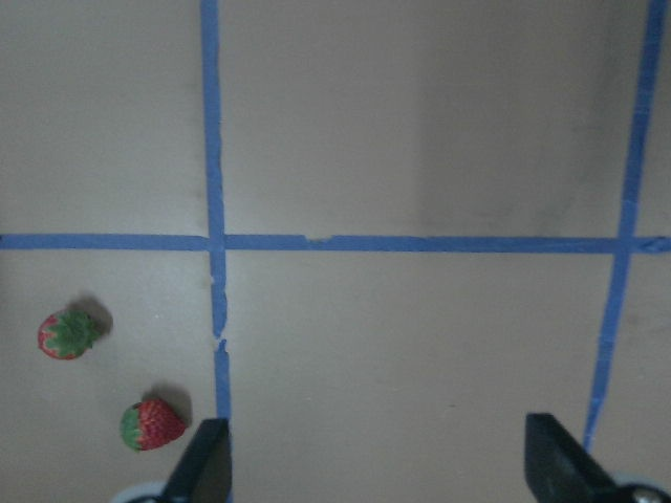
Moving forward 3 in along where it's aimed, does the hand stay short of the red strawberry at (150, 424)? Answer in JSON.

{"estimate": true}

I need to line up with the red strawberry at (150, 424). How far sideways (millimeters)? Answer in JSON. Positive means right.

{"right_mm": -131}

